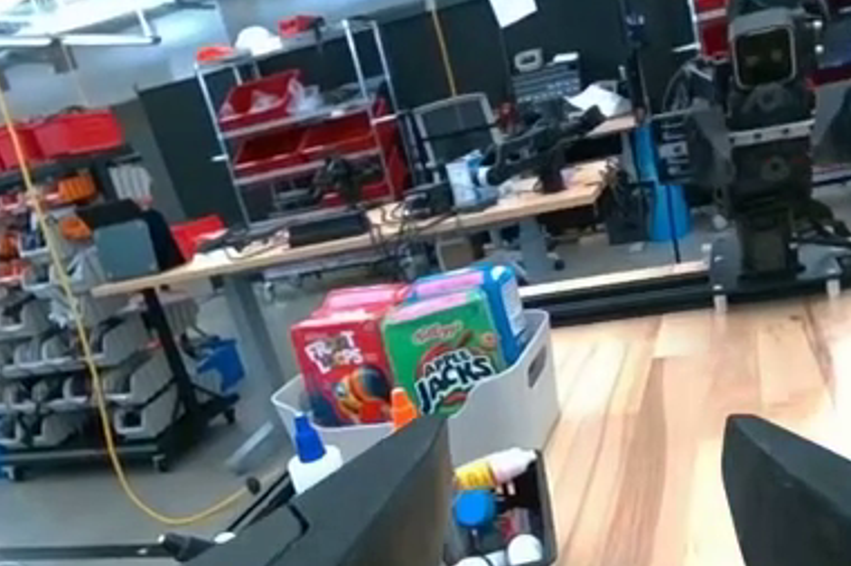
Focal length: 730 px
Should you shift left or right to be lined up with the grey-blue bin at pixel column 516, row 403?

left

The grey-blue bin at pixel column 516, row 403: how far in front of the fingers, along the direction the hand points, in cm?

35cm

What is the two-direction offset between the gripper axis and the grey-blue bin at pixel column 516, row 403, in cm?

2cm left; 16cm down

